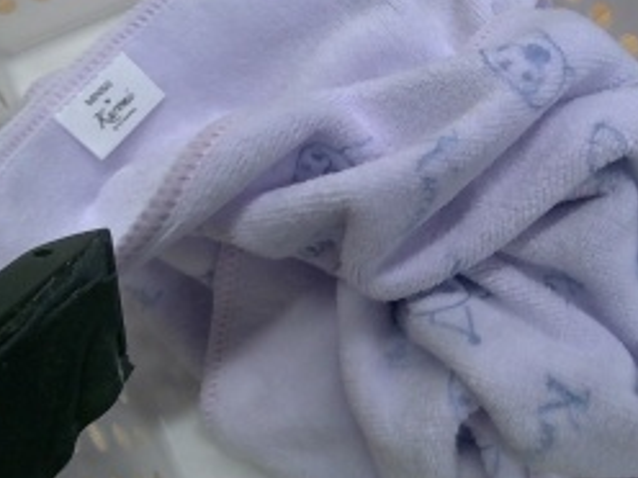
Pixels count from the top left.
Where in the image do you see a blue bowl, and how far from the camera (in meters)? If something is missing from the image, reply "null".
null
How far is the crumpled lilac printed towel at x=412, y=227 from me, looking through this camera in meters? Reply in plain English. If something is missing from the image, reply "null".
0.123 metres, roughly.
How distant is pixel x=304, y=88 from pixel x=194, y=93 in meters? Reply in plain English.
That's roughly 0.037 metres.
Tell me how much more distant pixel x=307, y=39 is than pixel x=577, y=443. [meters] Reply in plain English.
Approximately 0.057 metres.
